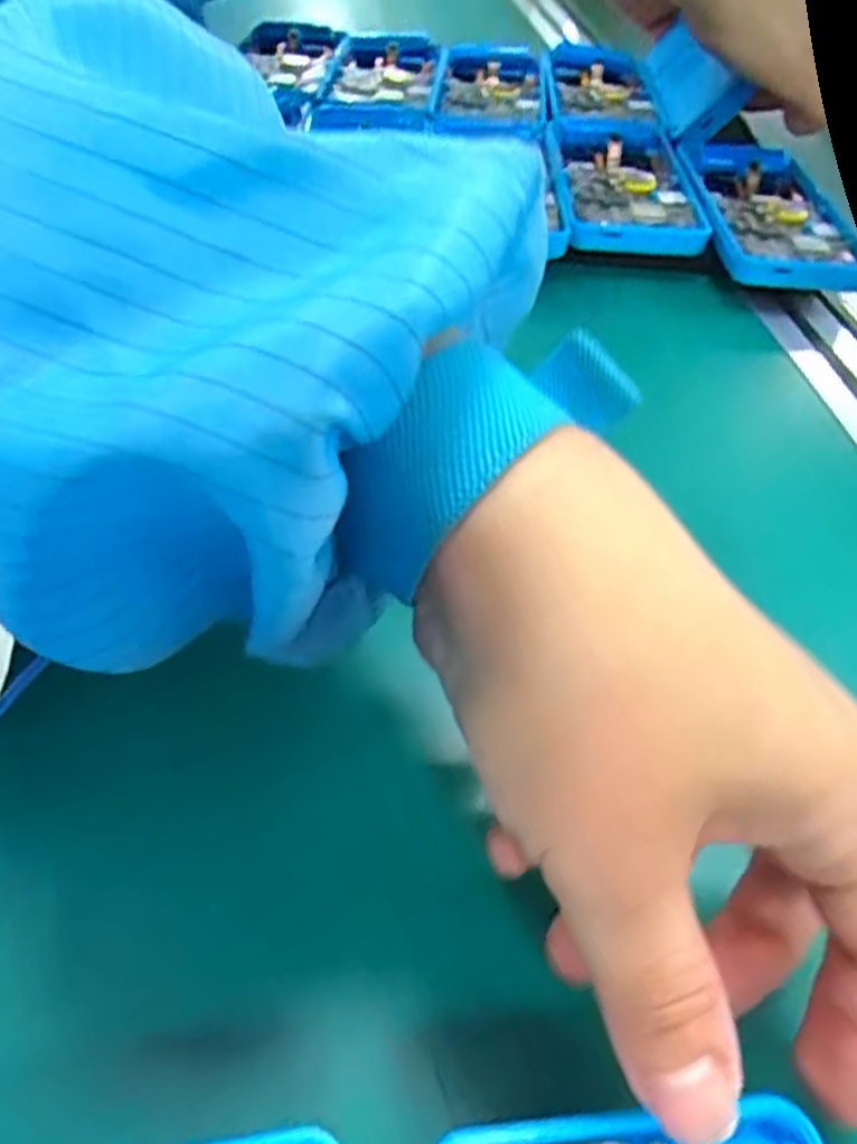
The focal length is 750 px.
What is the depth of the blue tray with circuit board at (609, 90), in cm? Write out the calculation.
Opposite edges: (548, 93), (650, 93)
True span ≈ 6.7 cm
Span in pixels = 650 - 548 = 102 px
Depth = focal length * true span / span in pixels = 750 * 6.7 / 102 = 49.3 cm
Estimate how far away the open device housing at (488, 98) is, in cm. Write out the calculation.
Opposite edges: (434, 107), (546, 106)
True span ≈ 7.2 cm
Span in pixels = sqrt((546 - 434)^2 + (107 - 106)^2) = 112 px
Depth = focal length * true span / span in pixels = 750 * 7.2 / 112 = 48.2 cm
